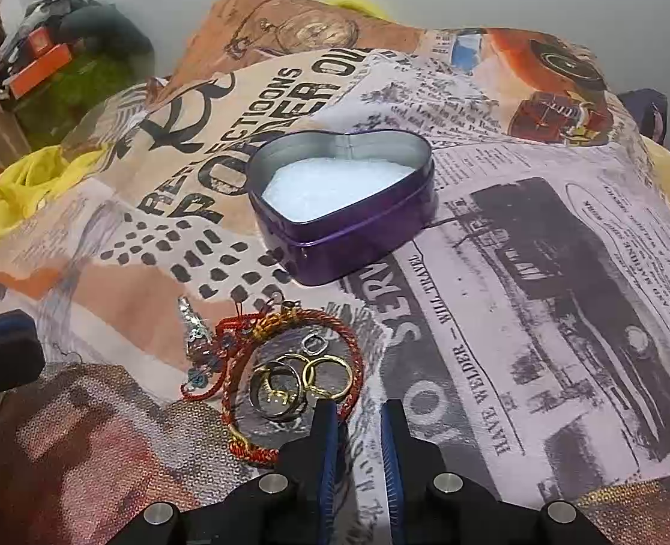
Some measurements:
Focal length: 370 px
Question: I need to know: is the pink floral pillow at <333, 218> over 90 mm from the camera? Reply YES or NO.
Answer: There isn't a pink floral pillow in this view.

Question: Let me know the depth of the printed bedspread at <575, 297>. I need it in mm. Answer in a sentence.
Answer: It's roughly 143 mm from the lens.

